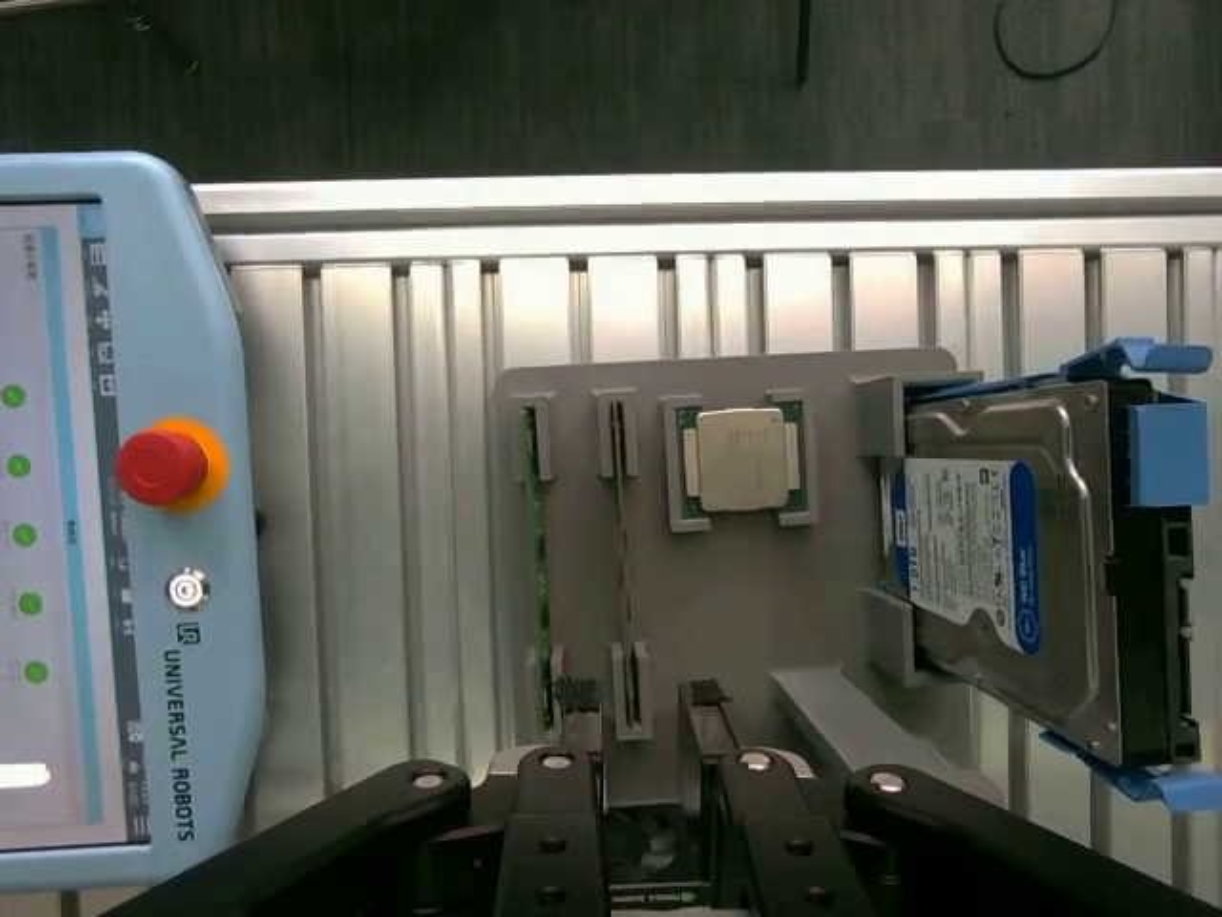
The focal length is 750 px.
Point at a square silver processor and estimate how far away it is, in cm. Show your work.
Location: (739, 444)
Edge pixels: (740, 409), (746, 510)
Apparent span = √((746 - 740)² + (510 - 409)²) = 101 px
True span ≈ 4.3 cm
Distance = focal length × true span / apparent span = 750 × 4.3 / 101 = 31.9 cm
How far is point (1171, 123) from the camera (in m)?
1.25
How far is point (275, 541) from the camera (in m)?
0.33
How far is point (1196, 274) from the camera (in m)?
0.35
